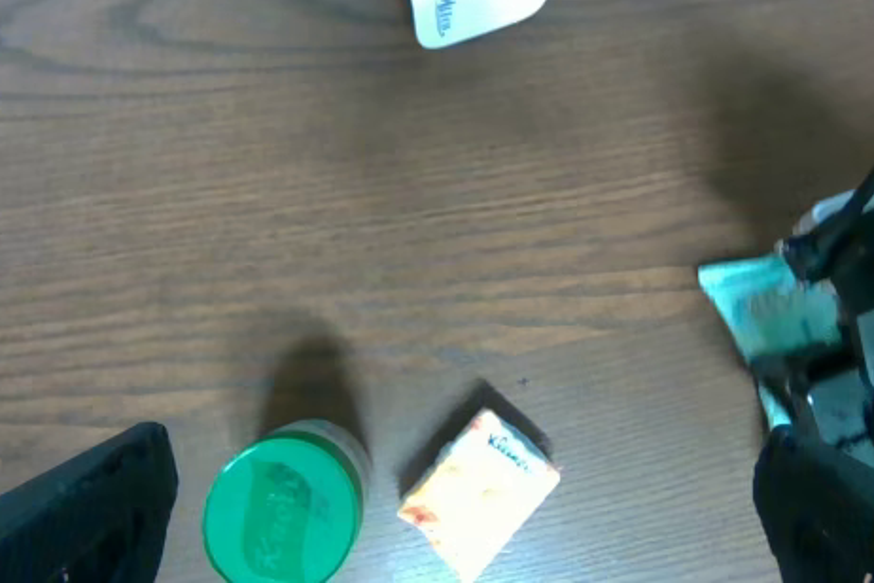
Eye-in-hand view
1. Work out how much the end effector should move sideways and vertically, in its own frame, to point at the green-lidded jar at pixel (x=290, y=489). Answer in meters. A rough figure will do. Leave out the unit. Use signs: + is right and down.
-0.07, 0.13
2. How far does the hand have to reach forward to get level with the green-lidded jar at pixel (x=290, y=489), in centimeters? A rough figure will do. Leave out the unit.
12
